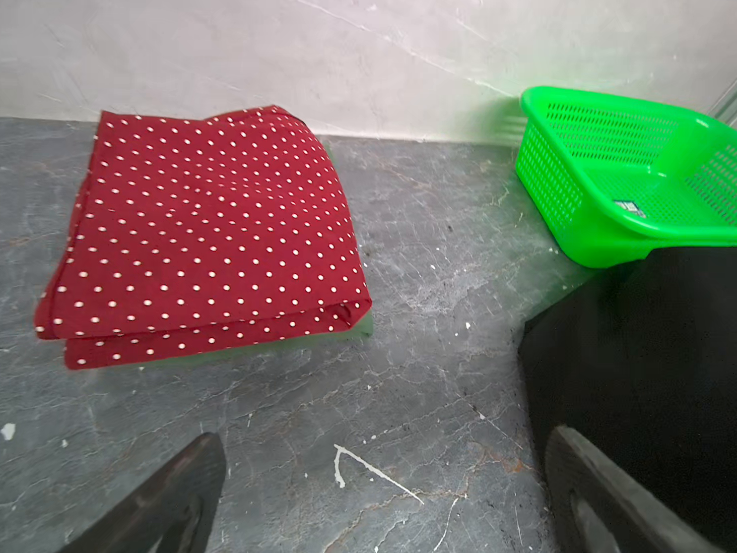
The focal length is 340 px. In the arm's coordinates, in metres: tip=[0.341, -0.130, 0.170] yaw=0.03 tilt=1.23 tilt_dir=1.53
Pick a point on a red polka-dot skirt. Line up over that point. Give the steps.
Red polka-dot skirt: pixel (207, 226)
Where the gripper would land: (339, 537)
Error right in the picture: about -0.116 m
Error up in the picture: about 0.158 m
Picture right, in the arm's axes = (cos(yaw), sin(yaw)) = (cos(0.03), sin(0.03)) = (1.000, 0.030)
Picture up, in the arm's axes = (-sin(yaw), cos(yaw)) = (-0.030, 1.000)
Move = error right * picture right + error up * picture up = -0.116 * (1.000, 0.030) + 0.158 * (-0.030, 1.000) = (-0.121, 0.155) m
Goal = tip + move = (0.341, -0.130) + (-0.121, 0.155) = (0.220, 0.025) m
Length of the move = sqrt((-0.121)^2 + 0.155^2) = 0.197 m
Lined up before moving (within 0.02 m)? 0.197 >= 0.02, so no
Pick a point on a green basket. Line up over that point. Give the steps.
Green basket: pixel (547, 185)
Where the gripper would land: (339, 537)
Error right in the picture: about 0.219 m
Error up in the picture: about 0.323 m
Picture right, in the arm's axes = (cos(yaw), sin(yaw)) = (cos(0.03), sin(0.03)) = (1.000, 0.030)
Picture up, in the arm's axes = (-sin(yaw), cos(yaw)) = (-0.030, 1.000)
Move = error right * picture right + error up * picture up = 0.219 * (1.000, 0.030) + 0.323 * (-0.030, 1.000) = (0.209, 0.330) m
Goal = tip + move = (0.341, -0.130) + (0.209, 0.330) = (0.550, 0.200) m
Length of the move = sqrt(0.209^2 + 0.330^2) = 0.391 m
Lined up before moving (within 0.02 m)? 0.391 >= 0.02, so no
